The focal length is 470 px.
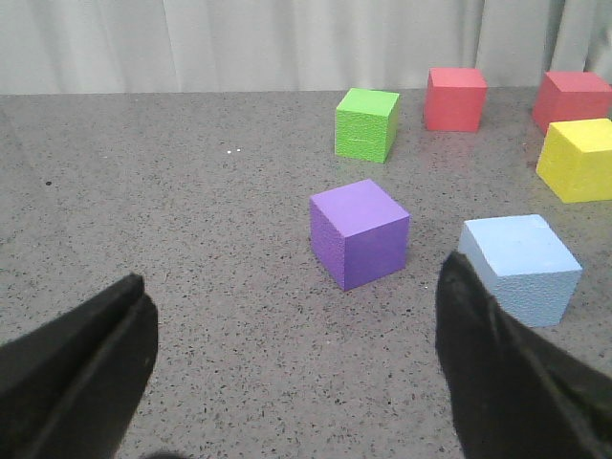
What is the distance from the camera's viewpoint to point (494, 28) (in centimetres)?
64.9

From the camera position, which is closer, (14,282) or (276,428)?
(276,428)

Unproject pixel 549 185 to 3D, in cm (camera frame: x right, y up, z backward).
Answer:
(25.3, 2.4, -49.3)

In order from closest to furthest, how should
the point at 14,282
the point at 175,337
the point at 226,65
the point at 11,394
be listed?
the point at 11,394
the point at 175,337
the point at 14,282
the point at 226,65

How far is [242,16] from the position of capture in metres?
0.658

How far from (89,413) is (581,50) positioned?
2.522 ft

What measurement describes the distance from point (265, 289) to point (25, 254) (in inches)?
9.04

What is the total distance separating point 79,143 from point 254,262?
331 millimetres

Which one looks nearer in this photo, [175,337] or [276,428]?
[276,428]

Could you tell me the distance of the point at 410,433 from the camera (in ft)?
0.953

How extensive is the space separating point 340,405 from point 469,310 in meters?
0.236

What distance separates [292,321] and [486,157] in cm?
32.1

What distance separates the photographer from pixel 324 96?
2.291 ft

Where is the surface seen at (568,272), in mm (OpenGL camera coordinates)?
(176, -43, -318)

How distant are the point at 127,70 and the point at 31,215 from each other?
1.024 ft

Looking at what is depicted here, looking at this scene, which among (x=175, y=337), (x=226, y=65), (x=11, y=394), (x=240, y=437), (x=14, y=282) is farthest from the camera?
(x=226, y=65)

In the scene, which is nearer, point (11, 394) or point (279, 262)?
point (11, 394)

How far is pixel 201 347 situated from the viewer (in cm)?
34.6

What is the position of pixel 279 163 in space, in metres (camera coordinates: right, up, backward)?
(-0.032, 0.053, -0.549)

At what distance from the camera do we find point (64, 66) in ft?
2.329

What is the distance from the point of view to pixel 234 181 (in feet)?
1.709

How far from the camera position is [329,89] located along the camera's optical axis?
0.717 metres

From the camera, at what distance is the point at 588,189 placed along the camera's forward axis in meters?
0.463
